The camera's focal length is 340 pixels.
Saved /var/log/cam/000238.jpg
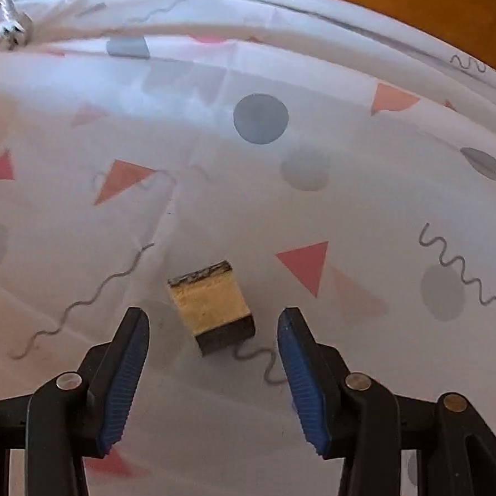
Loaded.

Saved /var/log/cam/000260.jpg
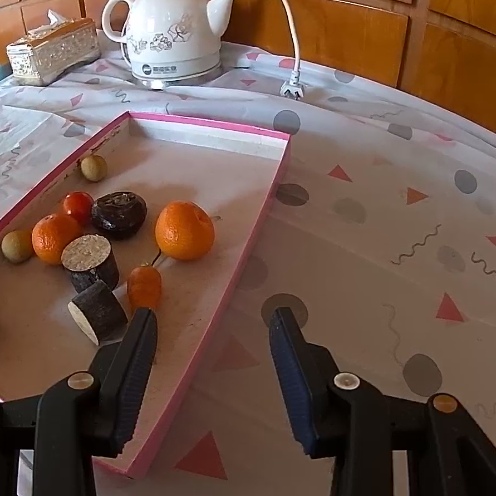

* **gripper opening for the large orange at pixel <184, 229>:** 0.041 meters.
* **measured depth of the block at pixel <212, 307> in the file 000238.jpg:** 0.120 meters.
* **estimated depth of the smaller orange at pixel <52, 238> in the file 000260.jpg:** 0.221 meters.
